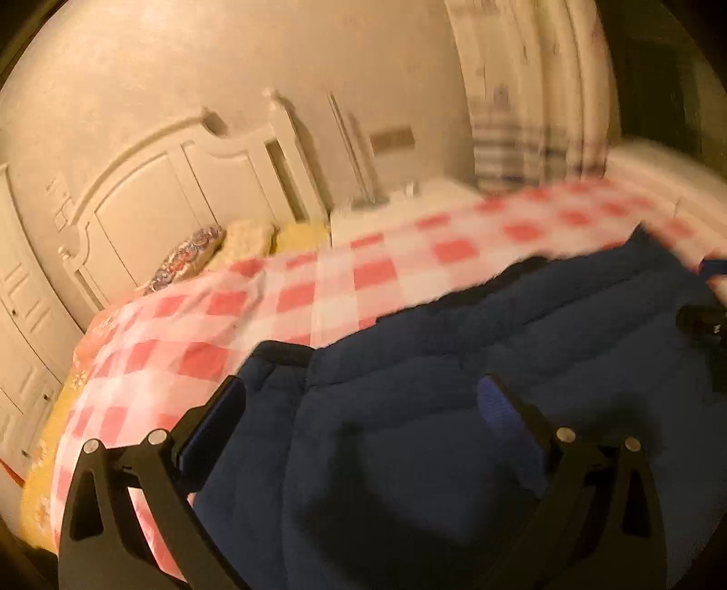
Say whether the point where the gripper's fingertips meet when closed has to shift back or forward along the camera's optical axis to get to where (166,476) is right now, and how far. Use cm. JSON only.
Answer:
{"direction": "back", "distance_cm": 8.1}

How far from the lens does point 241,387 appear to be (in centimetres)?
10.6

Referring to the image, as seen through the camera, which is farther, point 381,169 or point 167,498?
point 381,169

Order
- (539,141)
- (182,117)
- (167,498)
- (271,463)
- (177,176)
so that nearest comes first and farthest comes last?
1. (167,498)
2. (271,463)
3. (539,141)
4. (182,117)
5. (177,176)

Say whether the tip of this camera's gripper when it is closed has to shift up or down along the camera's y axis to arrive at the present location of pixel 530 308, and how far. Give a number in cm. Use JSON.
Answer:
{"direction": "up", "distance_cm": 2.8}

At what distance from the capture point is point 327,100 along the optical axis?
2.901ft

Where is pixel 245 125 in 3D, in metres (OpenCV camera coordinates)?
(-0.468, -0.706, 0.895)

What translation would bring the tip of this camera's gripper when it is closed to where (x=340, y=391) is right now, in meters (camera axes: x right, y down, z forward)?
(-0.015, 0.031, 0.064)

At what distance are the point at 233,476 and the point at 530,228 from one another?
438 mm

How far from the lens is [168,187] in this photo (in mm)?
953

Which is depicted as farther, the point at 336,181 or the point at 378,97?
the point at 336,181

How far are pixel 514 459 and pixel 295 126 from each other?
117.1 centimetres

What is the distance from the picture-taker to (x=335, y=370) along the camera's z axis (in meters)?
0.214

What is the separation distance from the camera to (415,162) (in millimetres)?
1084

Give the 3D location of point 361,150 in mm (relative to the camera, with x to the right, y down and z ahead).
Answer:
(-2, -615, 1033)

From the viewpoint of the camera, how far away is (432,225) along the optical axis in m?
0.421

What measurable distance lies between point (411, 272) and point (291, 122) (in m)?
0.907

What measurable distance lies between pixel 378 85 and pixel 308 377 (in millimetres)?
1123

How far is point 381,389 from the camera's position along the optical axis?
0.610 ft

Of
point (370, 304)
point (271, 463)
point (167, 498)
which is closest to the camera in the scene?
point (167, 498)

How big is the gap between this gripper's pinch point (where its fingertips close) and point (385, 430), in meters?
0.056

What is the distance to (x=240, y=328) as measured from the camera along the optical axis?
36.6cm

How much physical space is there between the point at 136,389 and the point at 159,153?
3.618 feet

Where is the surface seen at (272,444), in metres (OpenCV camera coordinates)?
(-0.062, 0.100, 0.169)

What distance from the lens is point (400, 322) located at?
22.4cm

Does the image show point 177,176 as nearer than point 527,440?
No

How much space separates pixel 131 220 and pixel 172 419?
1309mm
